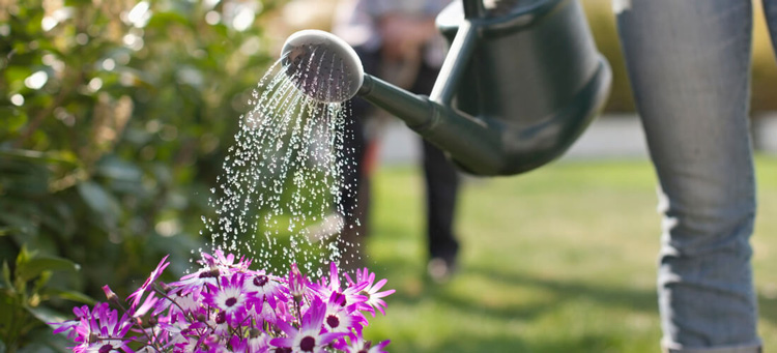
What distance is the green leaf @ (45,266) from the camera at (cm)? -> 159
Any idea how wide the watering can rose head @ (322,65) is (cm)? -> 9
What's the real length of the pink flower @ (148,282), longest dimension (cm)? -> 6
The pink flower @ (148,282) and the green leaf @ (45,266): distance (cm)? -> 28
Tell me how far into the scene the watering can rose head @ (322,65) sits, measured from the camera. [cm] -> 141
